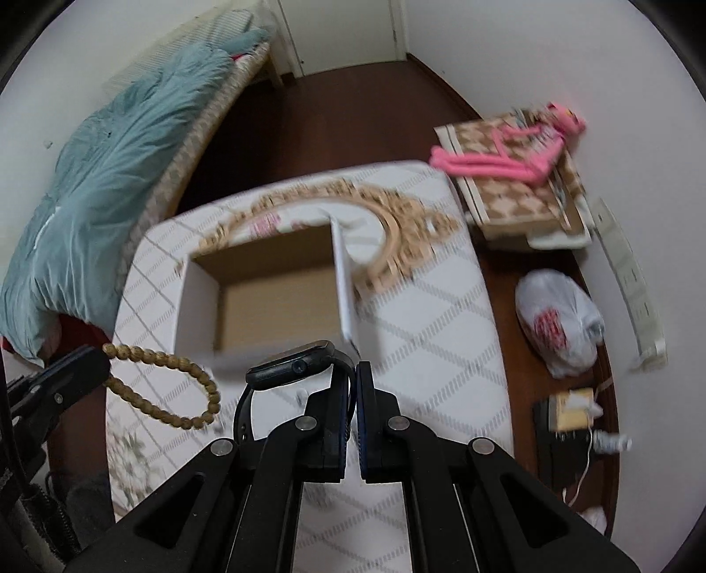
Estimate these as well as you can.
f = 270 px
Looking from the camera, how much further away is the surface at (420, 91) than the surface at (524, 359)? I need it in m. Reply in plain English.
Depth-wise, the surface at (420, 91) exceeds the surface at (524, 359) by 0.659 metres.
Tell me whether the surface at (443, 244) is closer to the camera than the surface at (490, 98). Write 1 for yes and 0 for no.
1
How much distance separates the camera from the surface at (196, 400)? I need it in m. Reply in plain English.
The distance between the lens and the surface at (196, 400) is 0.271 metres.
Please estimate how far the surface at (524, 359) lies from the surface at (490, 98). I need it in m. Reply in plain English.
The distance from the surface at (524, 359) to the surface at (490, 98) is 1.038 metres.
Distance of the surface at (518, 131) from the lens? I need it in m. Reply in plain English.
From the lens, the surface at (518, 131) is about 0.577 metres away.
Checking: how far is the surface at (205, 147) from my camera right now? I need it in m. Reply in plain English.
The picture puts the surface at (205, 147) at a depth of 0.712 metres.
